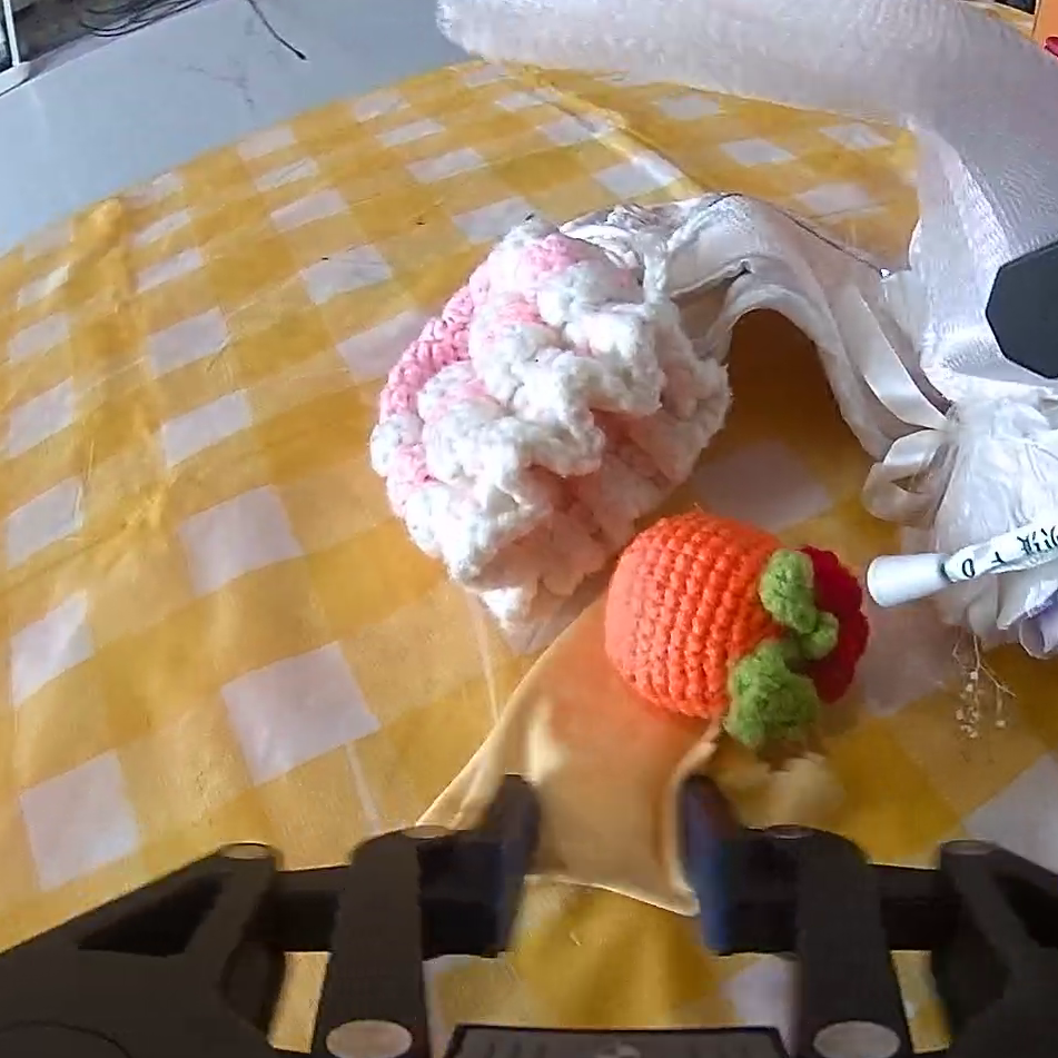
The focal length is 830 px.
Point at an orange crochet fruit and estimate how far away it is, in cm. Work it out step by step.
Position in the image: (732, 625)
Endpoints: (611, 581), (852, 673)
Apparent size = sqrt((852 - 611)^2 + (673 - 581)^2) = 258 px
Physical size ≈ 5.0 cm
Distance from the camera = focal length * physical size / apparent size = 830 * 5.0 / 258 = 16.1 cm
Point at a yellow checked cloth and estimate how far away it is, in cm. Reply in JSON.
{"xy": [77, 600], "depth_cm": 19.6}
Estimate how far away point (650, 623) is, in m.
0.153
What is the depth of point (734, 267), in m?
0.174
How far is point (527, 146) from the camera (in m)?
0.329
